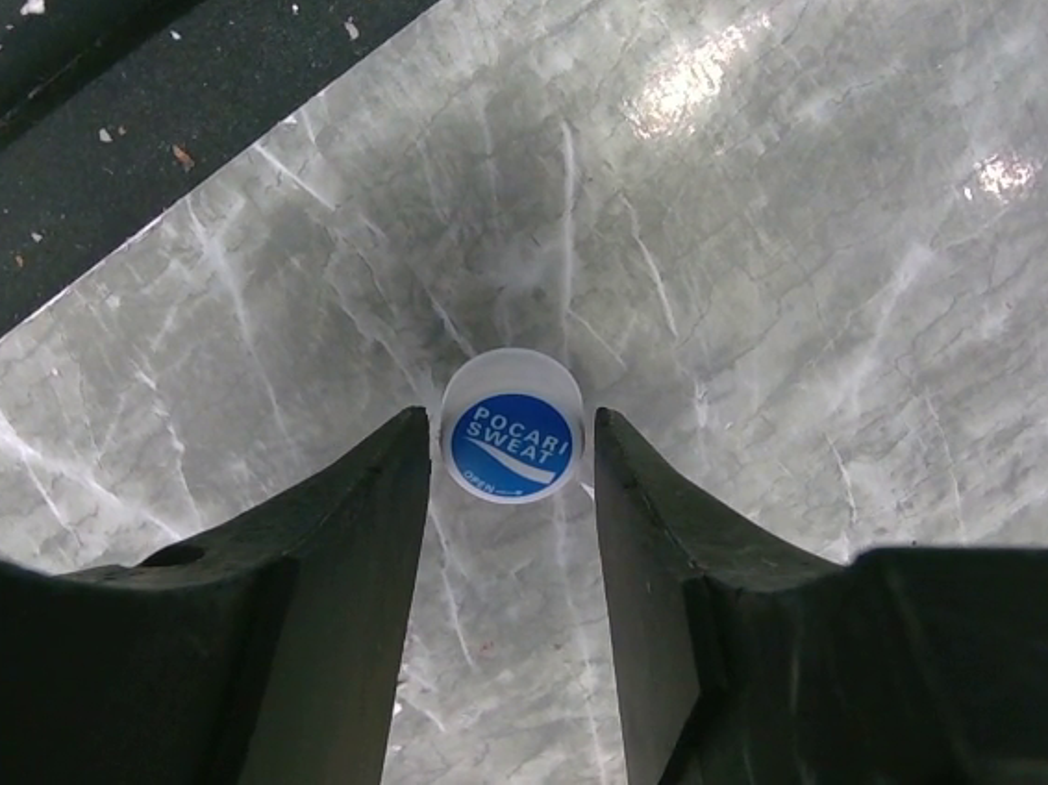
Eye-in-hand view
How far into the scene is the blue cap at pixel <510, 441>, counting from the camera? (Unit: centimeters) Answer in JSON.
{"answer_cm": 14.1}
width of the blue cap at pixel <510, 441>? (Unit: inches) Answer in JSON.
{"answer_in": 0.9}
